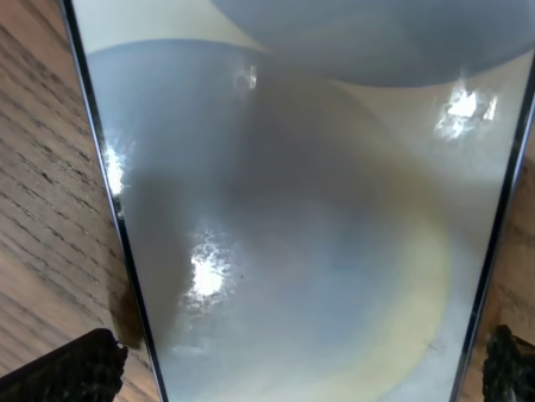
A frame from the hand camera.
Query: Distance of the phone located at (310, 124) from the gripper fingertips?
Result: 5.7 centimetres
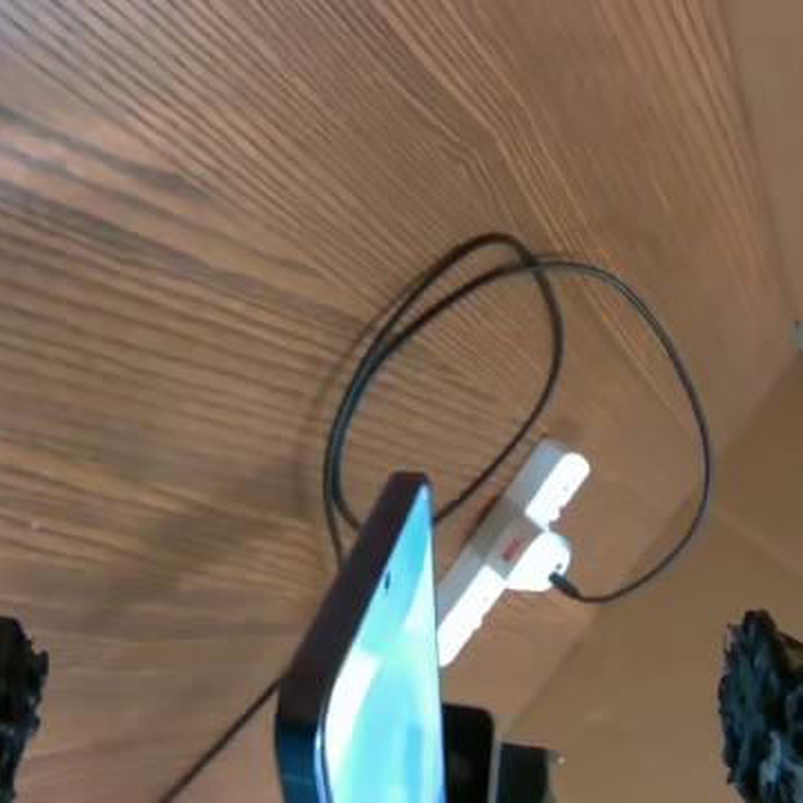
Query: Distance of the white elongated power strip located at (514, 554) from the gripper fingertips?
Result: 43.8 centimetres
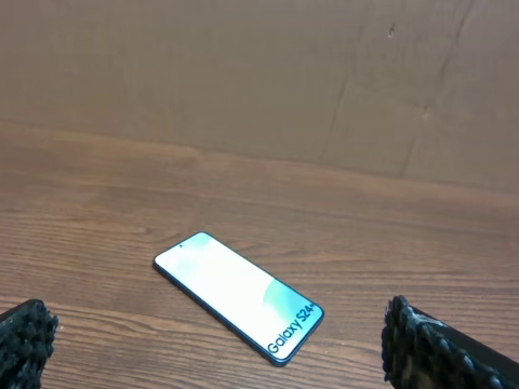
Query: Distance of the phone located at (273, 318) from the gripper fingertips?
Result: 22.4 centimetres
